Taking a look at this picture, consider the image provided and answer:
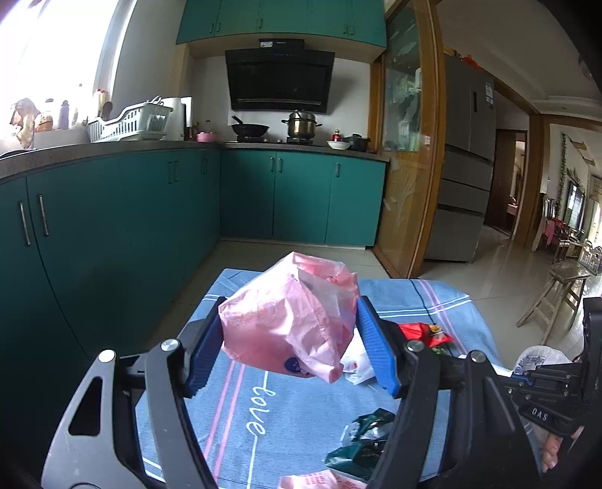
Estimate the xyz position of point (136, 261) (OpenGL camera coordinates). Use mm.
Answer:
(-571, -71, -709)

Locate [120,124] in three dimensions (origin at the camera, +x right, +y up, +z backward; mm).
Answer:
(-746, 513, -704)

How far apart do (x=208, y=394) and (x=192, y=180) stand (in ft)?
3.858

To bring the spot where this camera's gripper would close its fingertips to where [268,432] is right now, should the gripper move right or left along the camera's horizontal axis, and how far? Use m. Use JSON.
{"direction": "left", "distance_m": 0.024}

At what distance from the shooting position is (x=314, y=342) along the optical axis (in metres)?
0.092

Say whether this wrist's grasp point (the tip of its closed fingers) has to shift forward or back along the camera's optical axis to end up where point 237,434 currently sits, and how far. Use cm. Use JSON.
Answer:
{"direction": "forward", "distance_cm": 3.9}

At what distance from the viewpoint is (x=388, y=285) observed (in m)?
0.467

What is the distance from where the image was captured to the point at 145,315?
2.517 feet

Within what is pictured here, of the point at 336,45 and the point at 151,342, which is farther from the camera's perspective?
the point at 336,45

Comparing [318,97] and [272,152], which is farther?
[318,97]

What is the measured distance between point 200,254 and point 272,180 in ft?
2.447

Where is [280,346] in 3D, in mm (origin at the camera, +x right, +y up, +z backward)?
(-5, -47, -97)

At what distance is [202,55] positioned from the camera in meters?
1.631

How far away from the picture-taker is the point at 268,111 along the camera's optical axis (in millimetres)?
1910

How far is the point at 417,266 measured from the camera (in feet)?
4.194

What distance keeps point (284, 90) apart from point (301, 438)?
7.117 feet

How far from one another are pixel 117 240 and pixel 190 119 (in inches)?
30.90

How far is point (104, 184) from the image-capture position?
1.654ft

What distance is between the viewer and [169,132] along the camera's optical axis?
0.962 m

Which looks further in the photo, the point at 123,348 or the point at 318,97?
the point at 318,97

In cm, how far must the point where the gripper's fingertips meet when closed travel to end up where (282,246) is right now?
168.7

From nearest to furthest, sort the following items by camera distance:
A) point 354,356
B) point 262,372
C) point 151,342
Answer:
point 354,356
point 262,372
point 151,342

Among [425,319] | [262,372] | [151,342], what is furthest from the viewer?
[151,342]

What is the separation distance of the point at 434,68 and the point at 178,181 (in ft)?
4.952

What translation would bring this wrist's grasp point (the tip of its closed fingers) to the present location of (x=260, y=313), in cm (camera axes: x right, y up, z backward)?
(-1.3, 0.4, 3.5)

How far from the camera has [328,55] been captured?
54.62 inches

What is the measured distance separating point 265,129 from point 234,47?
951 millimetres
